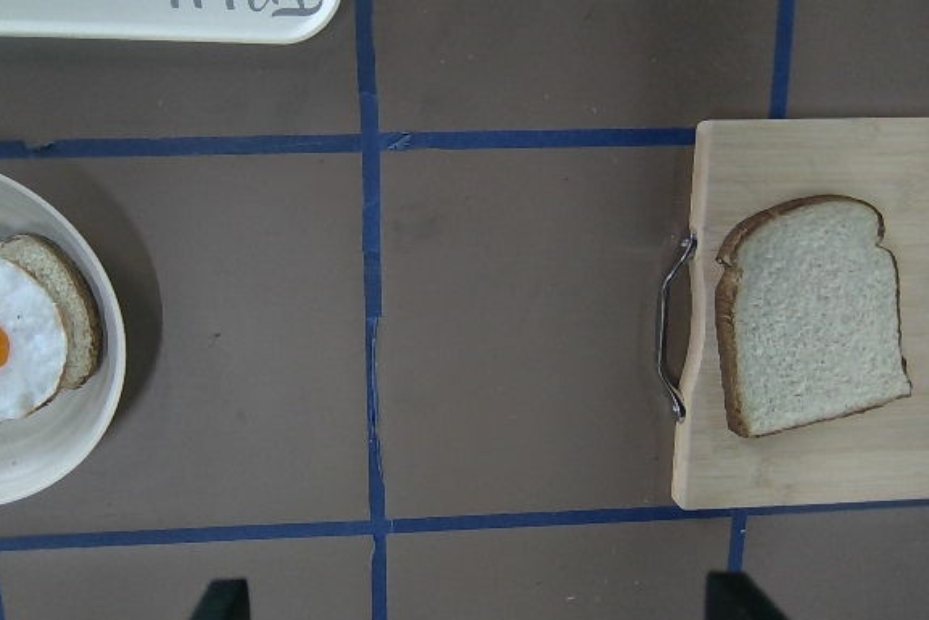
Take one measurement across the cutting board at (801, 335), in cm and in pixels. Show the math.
Physical span: about 23.5 cm
Edge pixels: (801, 121), (801, 503)
Span in the image = 503 - 121 = 382 px
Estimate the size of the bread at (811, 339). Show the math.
Physical span: about 13.4 cm
Edge pixels: (794, 200), (821, 421)
Span in the image = sqrt((821 - 794)^2 + (421 - 200)^2) = 223 px
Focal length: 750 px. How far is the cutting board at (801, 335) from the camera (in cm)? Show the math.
Distance from the camera = focal length * physical span / span in the image = 750 * 23.5 / 382 = 46.1 cm
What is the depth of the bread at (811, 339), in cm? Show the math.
Distance from the camera = focal length * physical span / span in the image = 750 * 13.4 / 223 = 45.1 cm
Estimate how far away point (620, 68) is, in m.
0.420
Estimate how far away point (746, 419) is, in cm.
44.6
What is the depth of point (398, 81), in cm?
41.4
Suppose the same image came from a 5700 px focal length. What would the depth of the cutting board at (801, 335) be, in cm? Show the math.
Distance from the camera = focal length * physical span / span in the image = 5700 * 23.5 / 382 = 350.7 cm
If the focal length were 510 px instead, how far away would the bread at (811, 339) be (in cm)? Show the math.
Distance from the camera = focal length * physical span / span in the image = 510 * 13.4 / 223 = 30.6 cm
